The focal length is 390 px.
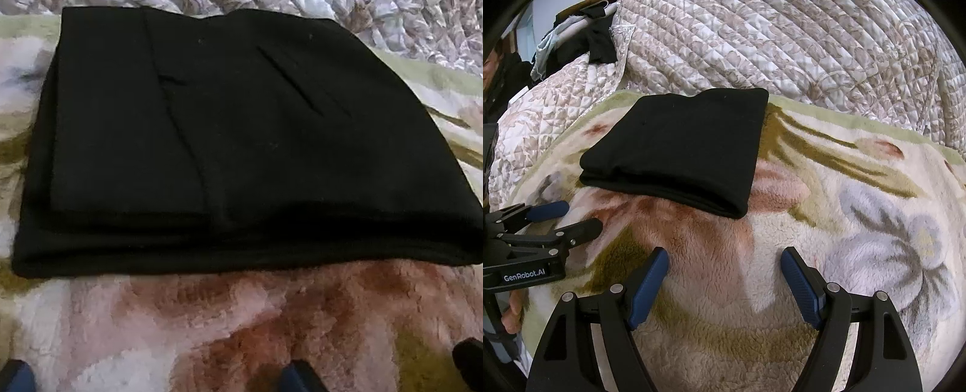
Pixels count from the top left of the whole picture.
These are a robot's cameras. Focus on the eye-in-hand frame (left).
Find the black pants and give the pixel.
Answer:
(236, 145)

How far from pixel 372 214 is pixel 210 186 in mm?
58

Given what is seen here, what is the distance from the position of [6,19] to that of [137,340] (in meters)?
0.31

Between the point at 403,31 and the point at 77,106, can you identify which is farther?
the point at 403,31

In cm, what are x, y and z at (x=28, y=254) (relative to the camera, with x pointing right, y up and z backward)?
(-7.2, -1.8, -11.6)

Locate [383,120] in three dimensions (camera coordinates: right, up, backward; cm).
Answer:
(7.2, 3.9, -18.2)

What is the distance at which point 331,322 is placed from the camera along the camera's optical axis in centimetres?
12.8

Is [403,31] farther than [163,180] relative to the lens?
Yes

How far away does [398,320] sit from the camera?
0.13 metres

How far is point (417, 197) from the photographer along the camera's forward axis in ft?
0.47

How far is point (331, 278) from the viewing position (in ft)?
0.46

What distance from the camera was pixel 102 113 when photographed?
0.478ft

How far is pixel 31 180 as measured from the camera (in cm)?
13.2

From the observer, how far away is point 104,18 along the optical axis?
0.20 meters

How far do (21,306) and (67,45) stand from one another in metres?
0.14

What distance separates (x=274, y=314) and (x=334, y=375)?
0.099 feet

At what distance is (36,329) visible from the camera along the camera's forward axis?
10.5cm

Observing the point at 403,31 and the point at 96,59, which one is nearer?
the point at 96,59
